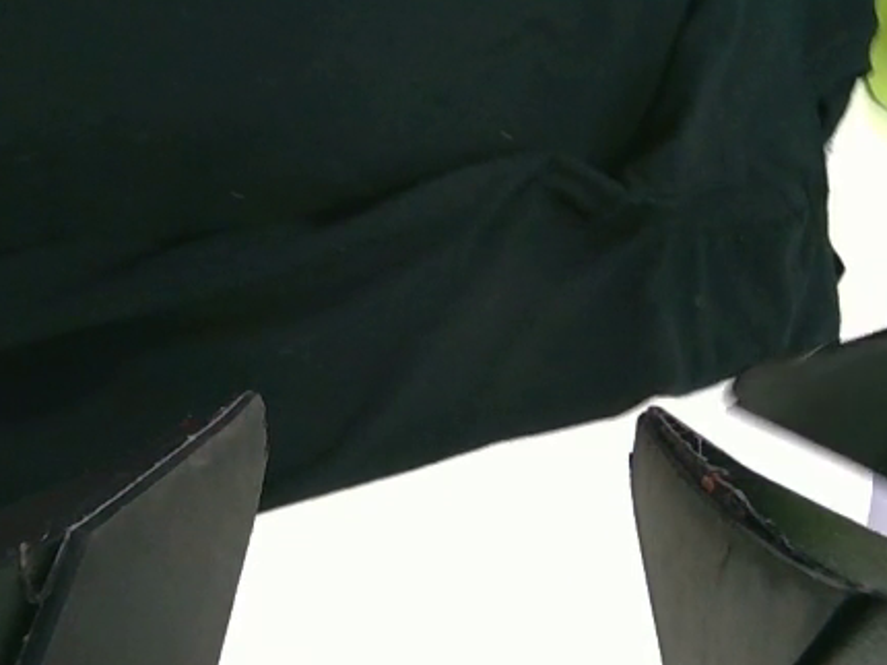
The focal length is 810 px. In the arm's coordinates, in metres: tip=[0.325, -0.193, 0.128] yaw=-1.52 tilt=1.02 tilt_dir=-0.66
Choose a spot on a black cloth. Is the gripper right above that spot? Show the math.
Black cloth: at (415, 131)
Going straight down, the gripper lands at: (172, 335)
Offset right in the picture ≈ 0.090 m
Offset up in the picture ≈ 0.058 m
Picture right, in the arm's axes = (cos(yaw), sin(yaw)) = (cos(-1.52), sin(-1.52)) = (0.051, -0.999)
Picture up, in the arm's axes = (-sin(yaw), cos(yaw)) = (0.999, 0.051)
Move = offset right · picture right + offset up · picture up = 0.090 · (0.051, -0.999) + 0.058 · (0.999, 0.051) = (0.063, -0.087) m
Target = tip + move = (0.325, -0.193) + (0.063, -0.087) = (0.388, -0.280) m
Length of the move = √(0.063² + (-0.087)²) = 0.107 m
Lined up (within 0.02 m)? 0.107 ≥ 0.02, so no
